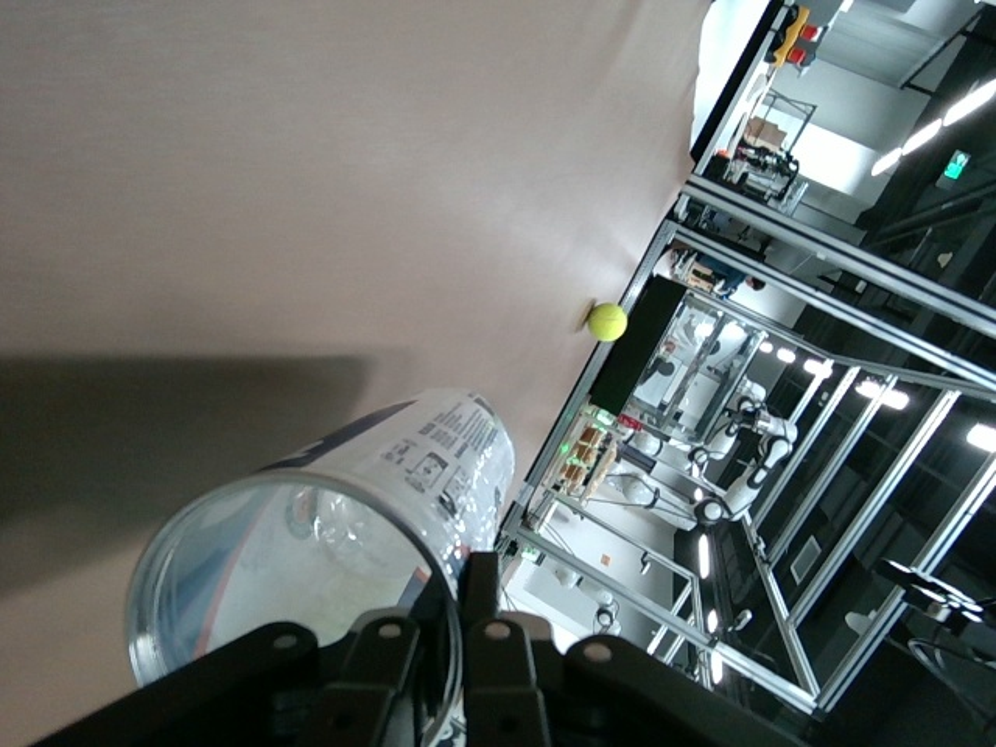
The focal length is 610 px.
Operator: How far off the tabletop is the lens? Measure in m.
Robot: Roughly 0.122 m
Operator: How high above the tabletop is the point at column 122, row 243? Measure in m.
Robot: Roughly 0.000 m
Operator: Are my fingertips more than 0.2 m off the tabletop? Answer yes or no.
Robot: No
